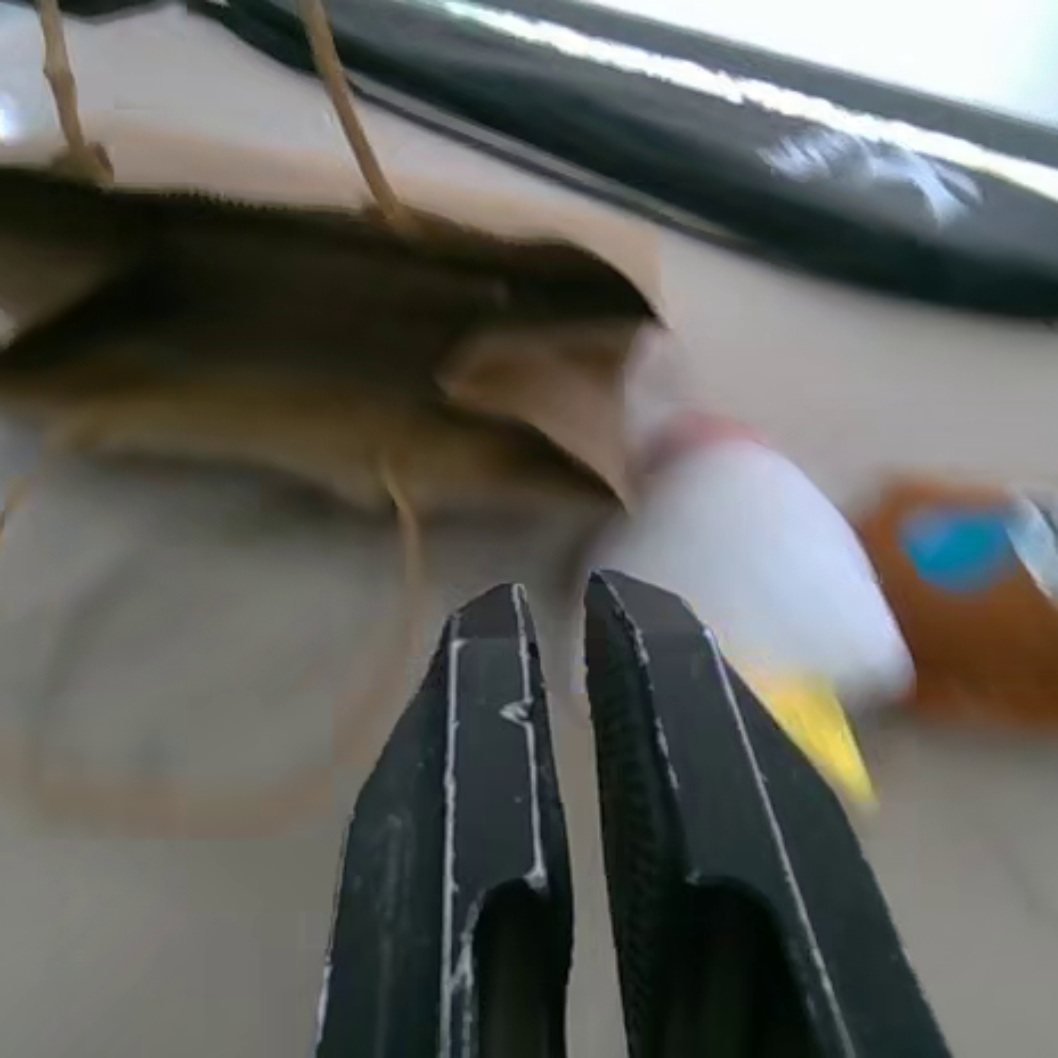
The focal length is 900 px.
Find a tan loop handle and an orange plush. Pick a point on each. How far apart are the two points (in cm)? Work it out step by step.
Tan loop handle: pixel (106, 806), depth ≈ 17.2 cm
Orange plush: pixel (1043, 612), depth ≈ 19.6 cm
Gap across the image ≈ 19.9 cm
Depth gap = 19.6 − 17.2 = 2.4 cm
Distance = √(gap across the image² + depth gap²) = √(19.9² + 2.4²) = 20.0 cm
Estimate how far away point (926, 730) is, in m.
0.212
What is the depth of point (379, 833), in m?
0.063
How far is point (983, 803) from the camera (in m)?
0.197
